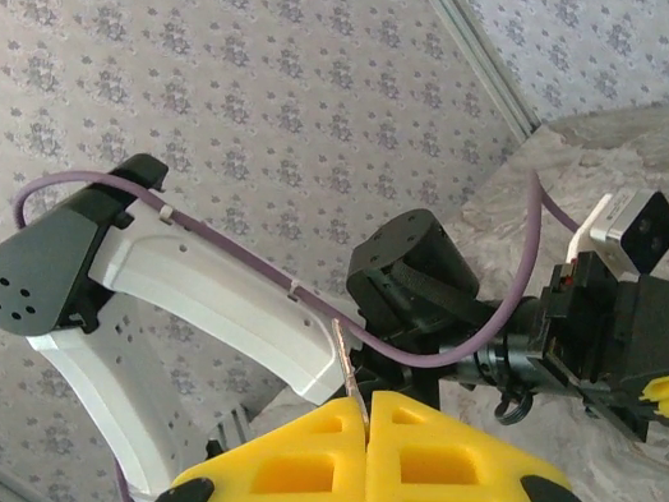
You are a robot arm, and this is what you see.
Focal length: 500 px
1. How far away from the viewer does point (195, 180) sit? I need it in cm.
76.7 cm
2. Could you work out the distance between point (190, 194) and point (289, 267)? I need it in cm.
19.4 cm
3. depth of point (189, 201)
I need it in cm.
76.8 cm
4. I need to know: is point (278, 88) over 30 cm from the camera?
Yep
5. How far does the camera sit from point (190, 194)? I need it in cm.
76.8 cm
6. How far away does point (289, 267) sit from the point where this was shot? I need it in cm.
83.3 cm
7. Checking: how far is point (229, 484) from point (195, 180)? I need it in cm.
74.2 cm
8. Would you say point (229, 484) sits under 14 cm away from the camera?
Yep
